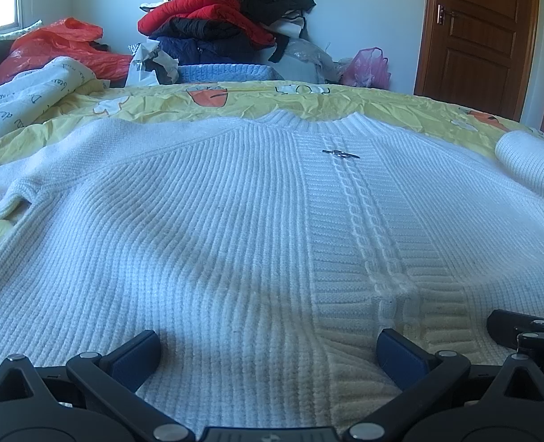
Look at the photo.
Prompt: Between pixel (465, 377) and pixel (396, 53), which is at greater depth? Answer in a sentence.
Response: I think pixel (396, 53).

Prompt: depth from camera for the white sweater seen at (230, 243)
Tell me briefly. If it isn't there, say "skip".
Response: Depth: 19.2 cm.

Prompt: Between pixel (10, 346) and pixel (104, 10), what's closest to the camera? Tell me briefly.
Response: Going with pixel (10, 346).

